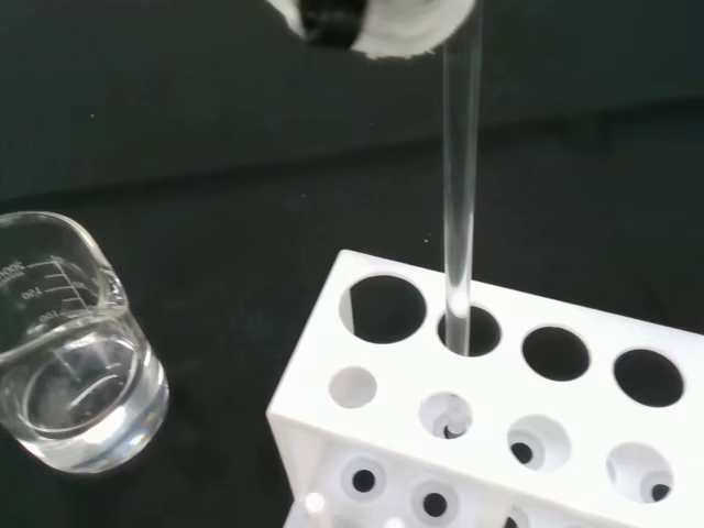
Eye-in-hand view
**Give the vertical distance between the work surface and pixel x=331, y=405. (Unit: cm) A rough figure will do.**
about 9 centimetres

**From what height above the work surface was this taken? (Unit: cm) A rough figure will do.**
about 28 centimetres

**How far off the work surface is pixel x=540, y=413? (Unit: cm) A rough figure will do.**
about 9 centimetres

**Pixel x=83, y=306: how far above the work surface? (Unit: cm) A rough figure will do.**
about 4 centimetres

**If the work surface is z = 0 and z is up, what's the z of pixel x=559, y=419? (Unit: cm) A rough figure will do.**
about 9 centimetres

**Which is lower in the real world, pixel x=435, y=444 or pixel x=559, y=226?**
pixel x=559, y=226

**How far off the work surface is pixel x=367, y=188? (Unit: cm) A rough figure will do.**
about 0 centimetres

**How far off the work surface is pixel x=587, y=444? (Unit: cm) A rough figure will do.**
about 9 centimetres

